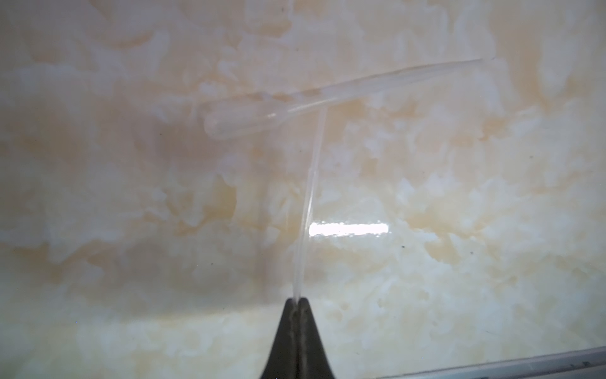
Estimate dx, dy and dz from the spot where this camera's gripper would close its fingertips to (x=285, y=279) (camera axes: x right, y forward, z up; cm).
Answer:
(-0.4, 2.5, 0.3)

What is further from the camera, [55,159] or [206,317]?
[206,317]

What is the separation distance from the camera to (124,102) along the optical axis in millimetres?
90

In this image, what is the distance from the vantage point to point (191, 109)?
0.309 feet

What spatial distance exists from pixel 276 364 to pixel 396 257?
0.096m

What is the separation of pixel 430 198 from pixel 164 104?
0.144 meters

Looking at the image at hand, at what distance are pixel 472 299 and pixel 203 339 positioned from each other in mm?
176

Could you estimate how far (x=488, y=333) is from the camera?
0.156 m

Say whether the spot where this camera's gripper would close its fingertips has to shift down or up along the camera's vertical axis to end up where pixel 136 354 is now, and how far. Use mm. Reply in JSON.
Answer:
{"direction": "down", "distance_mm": 33}

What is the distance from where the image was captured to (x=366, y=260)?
0.412ft

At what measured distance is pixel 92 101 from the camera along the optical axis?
0.288ft

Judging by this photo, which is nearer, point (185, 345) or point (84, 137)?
point (84, 137)

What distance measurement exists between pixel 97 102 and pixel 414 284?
18.8cm

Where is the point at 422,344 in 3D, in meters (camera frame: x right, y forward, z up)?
(0.089, 0.147, -0.101)

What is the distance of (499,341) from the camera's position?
0.160 metres

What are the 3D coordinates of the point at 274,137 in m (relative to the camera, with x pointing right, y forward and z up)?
(-0.010, 0.102, 0.023)

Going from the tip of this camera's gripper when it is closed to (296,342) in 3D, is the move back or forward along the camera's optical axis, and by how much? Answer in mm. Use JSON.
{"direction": "back", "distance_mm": 26}

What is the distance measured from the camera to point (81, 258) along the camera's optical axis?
0.100 m

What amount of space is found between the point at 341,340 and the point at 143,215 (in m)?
0.132

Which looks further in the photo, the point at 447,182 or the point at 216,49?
the point at 447,182

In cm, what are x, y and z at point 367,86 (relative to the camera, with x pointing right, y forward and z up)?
(3.6, 10.4, 4.7)

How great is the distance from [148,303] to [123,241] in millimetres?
34

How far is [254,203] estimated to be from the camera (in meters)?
0.108

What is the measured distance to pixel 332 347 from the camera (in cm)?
13.5

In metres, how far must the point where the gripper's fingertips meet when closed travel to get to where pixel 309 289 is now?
0.031
